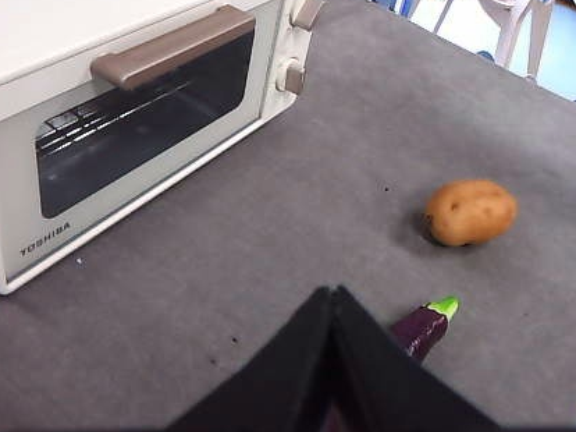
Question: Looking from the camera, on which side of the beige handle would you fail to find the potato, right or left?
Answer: Left.

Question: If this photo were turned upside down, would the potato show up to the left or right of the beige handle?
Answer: Left.

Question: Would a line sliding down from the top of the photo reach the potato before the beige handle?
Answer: No.

